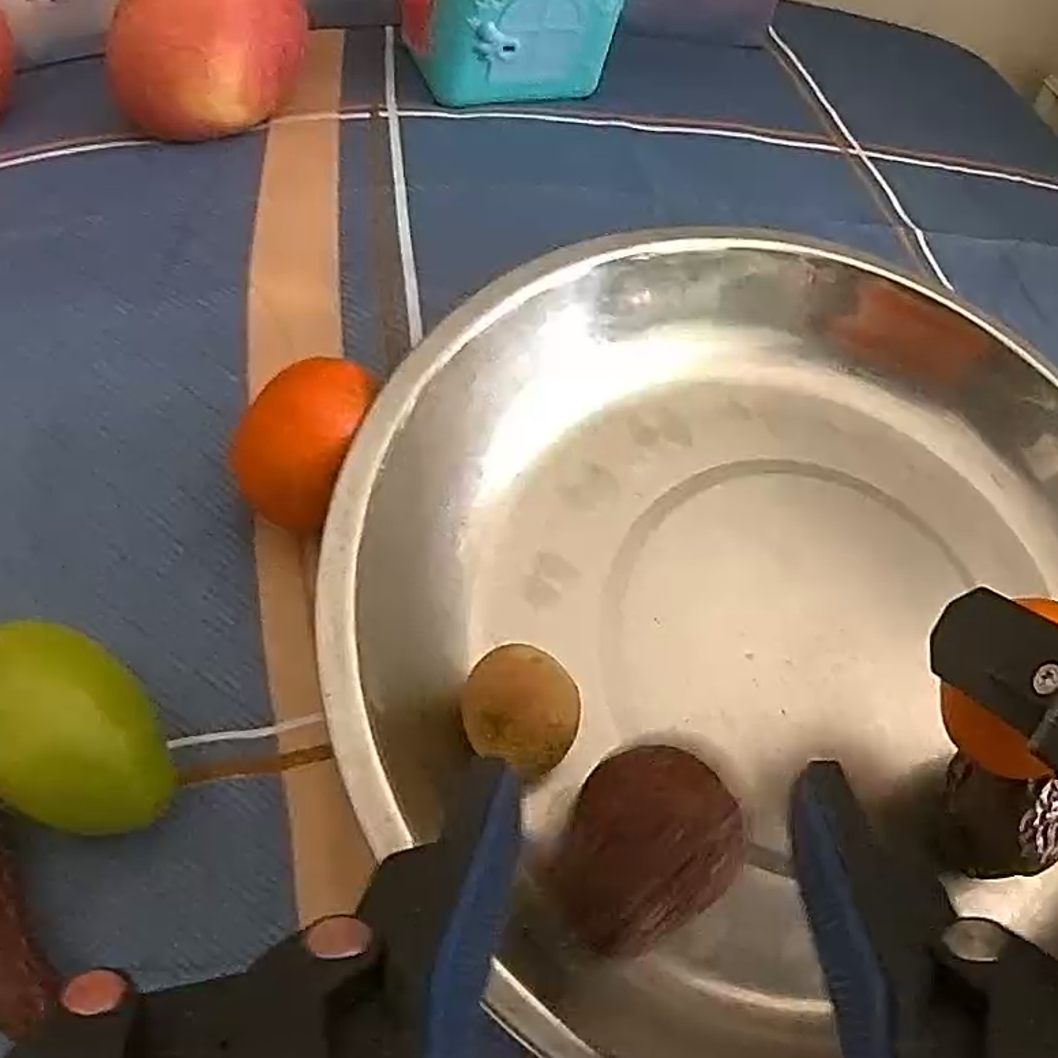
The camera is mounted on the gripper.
Which way along the image's horizontal axis does the green fruit seen at (53, 721) need to go to meet the small brown fruit seen at (651, 851)? Reply with left or right. Return JSON. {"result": "right"}
State whether the green fruit seen at (53, 721) lies to the right or left of the small round tan fruit seen at (514, 704) as seen in the image. Return JSON. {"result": "left"}
The small brown fruit seen at (651, 851) wider than 2.2 cm? Return JSON. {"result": true}
